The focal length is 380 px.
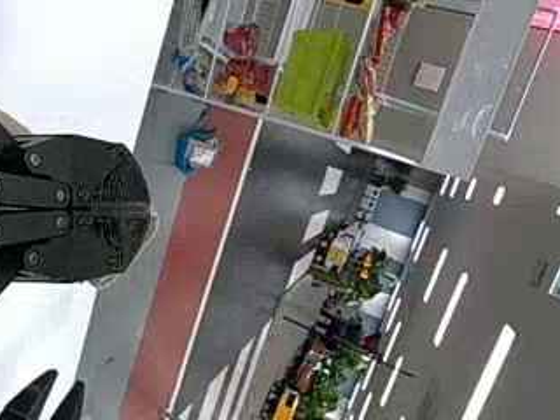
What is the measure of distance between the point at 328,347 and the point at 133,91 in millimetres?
11971

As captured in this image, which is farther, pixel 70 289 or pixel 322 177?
pixel 322 177

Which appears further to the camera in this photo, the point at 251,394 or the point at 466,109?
the point at 251,394

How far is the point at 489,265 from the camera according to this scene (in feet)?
16.721

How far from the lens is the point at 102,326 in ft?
6.952

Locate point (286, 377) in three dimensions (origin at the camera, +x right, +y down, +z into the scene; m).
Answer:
(0.165, 4.580, 10.367)

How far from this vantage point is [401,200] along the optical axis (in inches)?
524.91

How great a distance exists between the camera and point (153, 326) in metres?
2.717

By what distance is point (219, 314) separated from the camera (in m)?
3.961

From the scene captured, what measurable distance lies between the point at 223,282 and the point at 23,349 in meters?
3.220

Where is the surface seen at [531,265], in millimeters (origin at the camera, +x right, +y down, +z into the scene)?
(2523, 555, 3802)

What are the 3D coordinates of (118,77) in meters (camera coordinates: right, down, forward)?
(-0.224, -0.183, 0.518)

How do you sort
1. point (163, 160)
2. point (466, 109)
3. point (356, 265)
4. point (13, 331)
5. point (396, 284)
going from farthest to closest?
point (396, 284)
point (356, 265)
point (163, 160)
point (466, 109)
point (13, 331)

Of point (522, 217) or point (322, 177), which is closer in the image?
point (522, 217)

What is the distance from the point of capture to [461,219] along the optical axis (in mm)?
7911

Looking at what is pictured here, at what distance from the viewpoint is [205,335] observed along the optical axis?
376.1 cm

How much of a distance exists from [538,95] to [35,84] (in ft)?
6.808

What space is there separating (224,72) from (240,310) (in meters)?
3.537

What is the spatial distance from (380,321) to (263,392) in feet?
17.320

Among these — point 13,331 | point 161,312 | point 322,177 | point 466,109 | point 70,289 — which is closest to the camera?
point 13,331

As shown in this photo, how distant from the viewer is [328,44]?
140.4cm

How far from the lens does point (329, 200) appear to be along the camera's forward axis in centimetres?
808.3

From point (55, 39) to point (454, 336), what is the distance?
240.24 inches
